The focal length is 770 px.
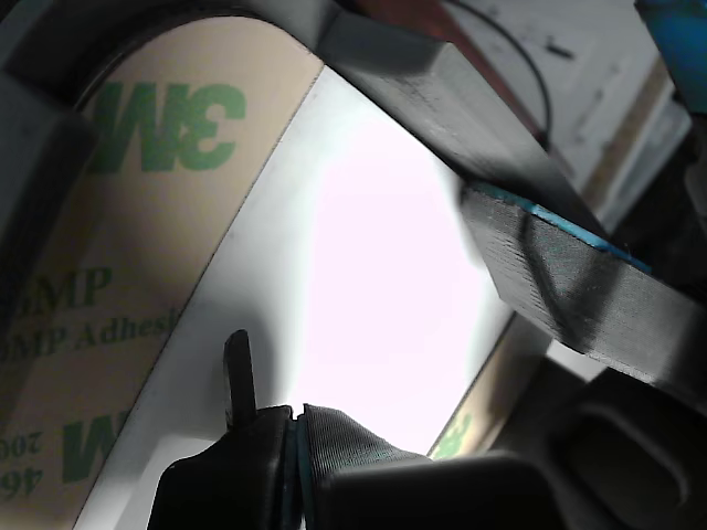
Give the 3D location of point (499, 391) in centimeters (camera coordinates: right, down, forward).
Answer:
(3.6, 3.0, 20.5)

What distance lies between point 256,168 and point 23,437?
0.170 ft

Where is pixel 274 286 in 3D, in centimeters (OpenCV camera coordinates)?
(-1.5, 0.1, 12.2)

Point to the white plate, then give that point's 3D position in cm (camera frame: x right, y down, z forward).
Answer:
[376, 287], at (0.2, 0.1, 14.2)

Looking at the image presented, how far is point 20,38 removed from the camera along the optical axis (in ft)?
0.251

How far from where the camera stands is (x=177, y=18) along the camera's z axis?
87 mm

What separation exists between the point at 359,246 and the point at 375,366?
0.103 feet

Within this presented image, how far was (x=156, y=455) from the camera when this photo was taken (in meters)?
0.119

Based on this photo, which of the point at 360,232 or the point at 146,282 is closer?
the point at 146,282

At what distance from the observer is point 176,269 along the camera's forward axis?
104 mm

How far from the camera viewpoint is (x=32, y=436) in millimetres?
96

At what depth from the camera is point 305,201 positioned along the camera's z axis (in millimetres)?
118

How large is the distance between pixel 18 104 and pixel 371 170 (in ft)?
0.222

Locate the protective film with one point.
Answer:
[122,253]

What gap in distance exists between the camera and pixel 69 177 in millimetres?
68

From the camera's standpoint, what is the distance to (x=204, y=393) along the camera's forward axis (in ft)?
0.397

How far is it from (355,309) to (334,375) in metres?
0.014

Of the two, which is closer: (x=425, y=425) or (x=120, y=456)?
(x=120, y=456)

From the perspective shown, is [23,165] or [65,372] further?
[65,372]
